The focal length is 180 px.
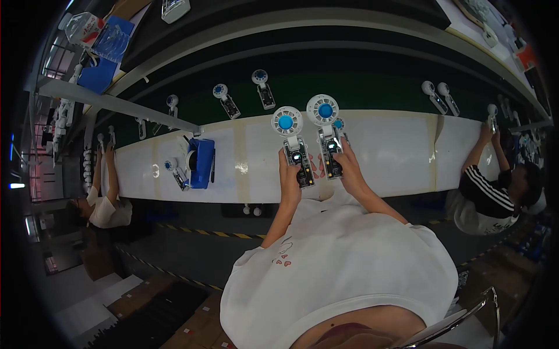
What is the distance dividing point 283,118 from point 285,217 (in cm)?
20.5

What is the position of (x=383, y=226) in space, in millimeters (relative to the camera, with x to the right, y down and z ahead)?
(173, 98, 274)

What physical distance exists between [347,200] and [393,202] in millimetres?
1026

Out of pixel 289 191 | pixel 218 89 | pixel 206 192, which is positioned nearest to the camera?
pixel 289 191

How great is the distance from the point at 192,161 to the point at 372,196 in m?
0.607

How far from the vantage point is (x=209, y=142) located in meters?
0.667

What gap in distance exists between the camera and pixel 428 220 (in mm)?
1156

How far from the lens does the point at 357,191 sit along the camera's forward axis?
13.26 inches

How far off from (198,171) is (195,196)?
0.141 m

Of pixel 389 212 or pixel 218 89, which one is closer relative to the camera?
pixel 389 212

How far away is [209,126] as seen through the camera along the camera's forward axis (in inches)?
27.22

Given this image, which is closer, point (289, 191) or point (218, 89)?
point (289, 191)

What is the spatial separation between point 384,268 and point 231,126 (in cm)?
68.6

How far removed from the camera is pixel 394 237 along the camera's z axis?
0.230m

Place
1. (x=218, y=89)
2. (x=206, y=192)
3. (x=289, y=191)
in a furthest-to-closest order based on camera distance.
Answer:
(x=206, y=192) → (x=218, y=89) → (x=289, y=191)

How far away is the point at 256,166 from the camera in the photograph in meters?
0.672

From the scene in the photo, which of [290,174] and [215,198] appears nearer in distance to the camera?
[290,174]

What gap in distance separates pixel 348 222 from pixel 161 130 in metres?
0.940

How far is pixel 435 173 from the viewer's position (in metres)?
0.558

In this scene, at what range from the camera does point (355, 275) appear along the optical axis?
19.7 cm

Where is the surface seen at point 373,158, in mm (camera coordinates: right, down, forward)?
(321, -48, 603)

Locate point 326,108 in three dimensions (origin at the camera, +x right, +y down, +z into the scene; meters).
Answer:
(0.076, -0.117, 0.314)

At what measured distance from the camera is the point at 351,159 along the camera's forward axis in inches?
13.37
